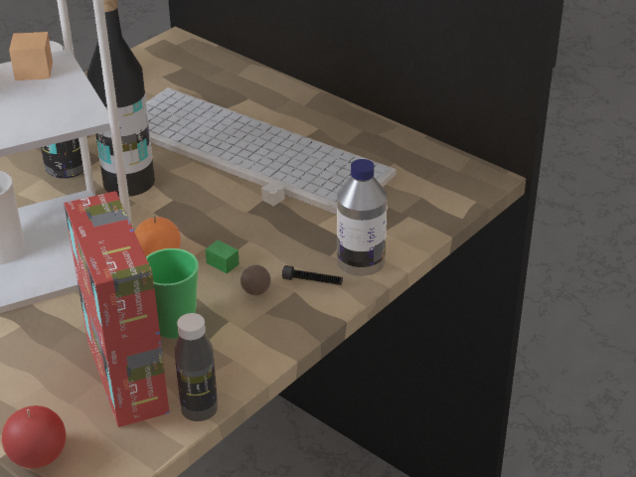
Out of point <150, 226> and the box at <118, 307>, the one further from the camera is point <150, 226>.
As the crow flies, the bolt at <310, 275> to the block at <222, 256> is 0.12 m.
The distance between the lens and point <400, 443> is 2.30 m.
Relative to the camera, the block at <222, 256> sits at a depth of 1.58 m.
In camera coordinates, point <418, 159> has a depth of 1.80 m.
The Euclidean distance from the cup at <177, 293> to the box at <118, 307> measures 0.17 m.
